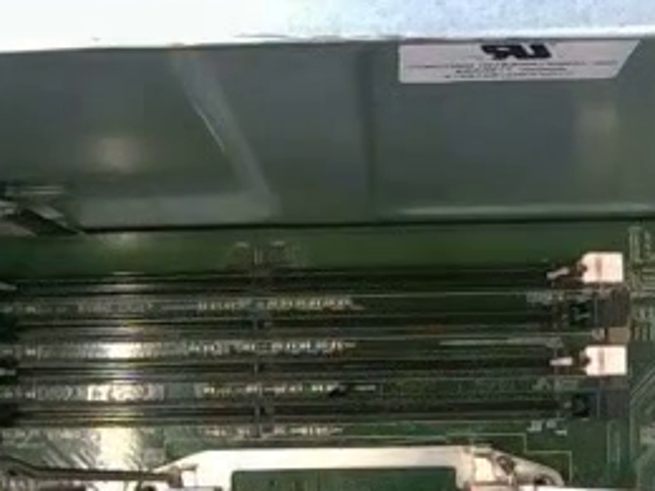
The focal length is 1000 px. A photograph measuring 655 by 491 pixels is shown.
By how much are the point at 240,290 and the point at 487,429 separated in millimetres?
67

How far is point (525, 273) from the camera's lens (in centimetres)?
23.6

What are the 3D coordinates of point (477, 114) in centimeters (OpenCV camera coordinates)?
(2.4, -2.0, 15.9)

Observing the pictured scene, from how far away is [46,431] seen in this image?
23.8 centimetres

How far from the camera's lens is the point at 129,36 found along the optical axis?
0.095 metres

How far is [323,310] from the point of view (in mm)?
238

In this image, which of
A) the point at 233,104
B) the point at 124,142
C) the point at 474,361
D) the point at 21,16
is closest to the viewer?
the point at 21,16

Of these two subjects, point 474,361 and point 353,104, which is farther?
point 474,361

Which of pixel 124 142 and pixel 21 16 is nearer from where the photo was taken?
pixel 21 16

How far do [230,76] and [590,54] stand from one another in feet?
0.157

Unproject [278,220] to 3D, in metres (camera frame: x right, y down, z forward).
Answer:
(-0.011, -0.006, 0.237)

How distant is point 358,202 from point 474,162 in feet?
0.119

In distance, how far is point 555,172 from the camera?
0.654 ft

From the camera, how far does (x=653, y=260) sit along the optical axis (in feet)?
0.779

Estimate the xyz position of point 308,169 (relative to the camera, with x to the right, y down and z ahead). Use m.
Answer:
(-0.003, -0.014, 0.191)

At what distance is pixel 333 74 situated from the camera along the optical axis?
137mm

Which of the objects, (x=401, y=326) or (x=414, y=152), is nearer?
(x=414, y=152)

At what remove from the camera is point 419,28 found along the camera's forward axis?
0.095 m

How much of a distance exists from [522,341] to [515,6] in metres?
0.150

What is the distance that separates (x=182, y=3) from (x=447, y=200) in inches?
5.30

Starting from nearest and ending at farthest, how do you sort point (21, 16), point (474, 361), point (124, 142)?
point (21, 16)
point (124, 142)
point (474, 361)

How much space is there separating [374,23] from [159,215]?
0.482 feet

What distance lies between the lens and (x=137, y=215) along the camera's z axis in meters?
0.237
